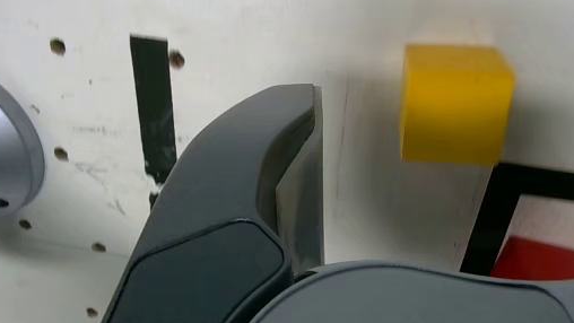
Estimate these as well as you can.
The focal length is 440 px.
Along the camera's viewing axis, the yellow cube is 6.8 inches out.
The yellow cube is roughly 1.6 inches across.
